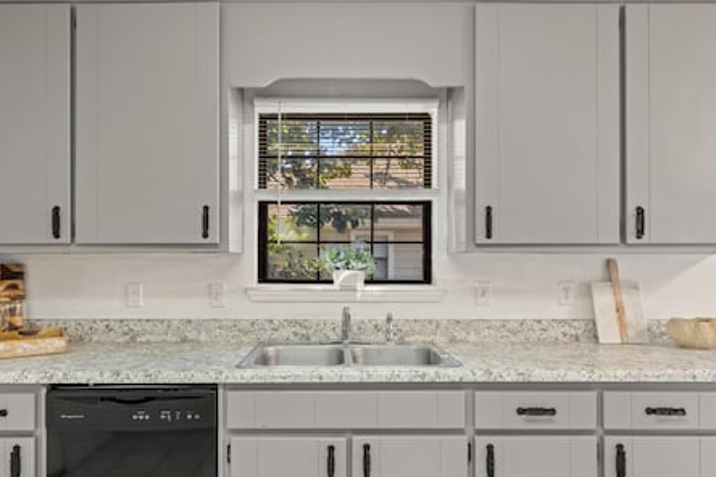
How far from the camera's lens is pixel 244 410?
2.14 metres

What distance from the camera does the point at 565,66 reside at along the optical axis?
252 centimetres

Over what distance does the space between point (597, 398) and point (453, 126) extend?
53.6 inches

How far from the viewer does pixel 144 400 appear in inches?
84.1

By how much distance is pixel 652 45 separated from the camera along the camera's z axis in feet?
8.23

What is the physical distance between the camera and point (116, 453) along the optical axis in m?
2.12

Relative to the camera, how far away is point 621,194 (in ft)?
8.22

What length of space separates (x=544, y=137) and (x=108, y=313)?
216 cm

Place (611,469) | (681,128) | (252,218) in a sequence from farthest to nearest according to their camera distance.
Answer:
(252,218) > (681,128) > (611,469)

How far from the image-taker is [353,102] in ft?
9.72

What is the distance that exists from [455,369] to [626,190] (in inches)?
42.5

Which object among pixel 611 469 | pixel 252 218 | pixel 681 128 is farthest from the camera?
pixel 252 218

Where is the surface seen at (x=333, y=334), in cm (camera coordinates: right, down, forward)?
(-12, 46, 287)

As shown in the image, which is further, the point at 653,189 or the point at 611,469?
the point at 653,189

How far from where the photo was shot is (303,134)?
300 cm

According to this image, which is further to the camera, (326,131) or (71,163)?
(326,131)

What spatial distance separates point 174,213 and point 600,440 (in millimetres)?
1888

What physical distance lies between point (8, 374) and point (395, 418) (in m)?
1.38

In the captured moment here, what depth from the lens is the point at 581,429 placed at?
213 centimetres

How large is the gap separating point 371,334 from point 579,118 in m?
1.34

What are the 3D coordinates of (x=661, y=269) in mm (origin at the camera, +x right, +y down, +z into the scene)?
(1479, 154, 2875)

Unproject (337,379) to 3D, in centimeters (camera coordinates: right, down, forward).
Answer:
(-7, 50, 212)

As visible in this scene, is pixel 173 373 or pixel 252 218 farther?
pixel 252 218
